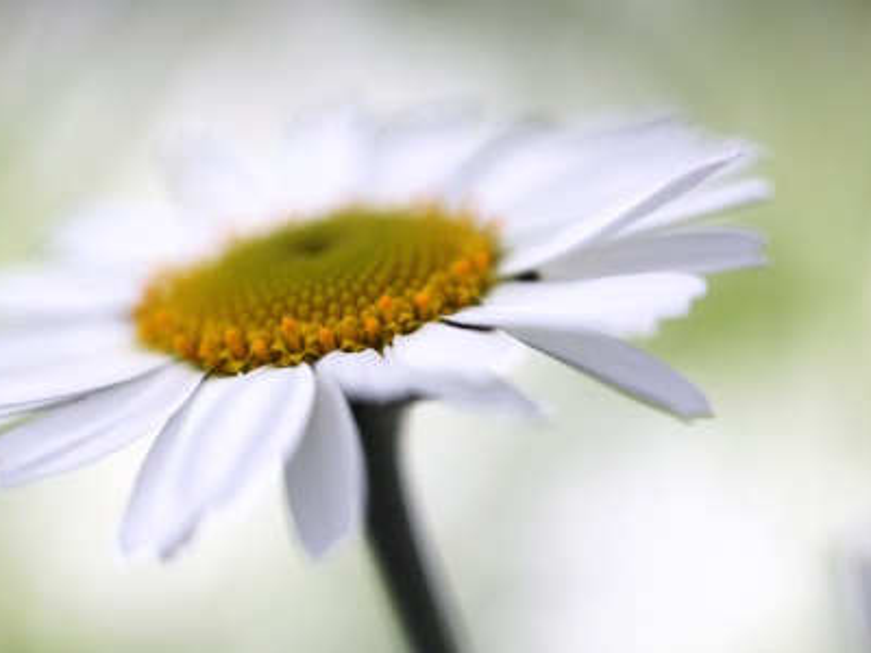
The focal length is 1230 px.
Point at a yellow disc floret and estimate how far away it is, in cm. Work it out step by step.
Pixel: (319, 288)
Edge pixels: (140, 331), (493, 249)
Span in pixels = sqrt((493 - 140)^2 + (331 - 249)^2) = 362 px
Real span ≈ 1.9 cm
Distance = focal length * real span / span in pixels = 1230 * 1.9 / 362 = 6.5 cm
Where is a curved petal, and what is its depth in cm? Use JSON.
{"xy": [5, 386], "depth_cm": 6.0}
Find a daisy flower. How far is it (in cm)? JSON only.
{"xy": [321, 310], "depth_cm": 6.0}
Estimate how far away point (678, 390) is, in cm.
4.9
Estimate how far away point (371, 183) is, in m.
0.08
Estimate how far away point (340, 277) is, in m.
0.06
